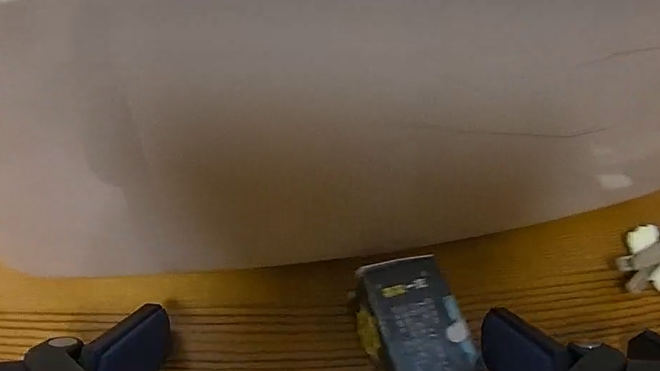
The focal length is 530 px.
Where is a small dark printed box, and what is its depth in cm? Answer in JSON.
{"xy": [423, 352], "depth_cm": 13.6}
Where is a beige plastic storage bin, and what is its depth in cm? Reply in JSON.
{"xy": [281, 7], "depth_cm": 7.3}
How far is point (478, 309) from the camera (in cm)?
16.9
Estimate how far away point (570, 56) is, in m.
0.094
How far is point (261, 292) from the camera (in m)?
0.167
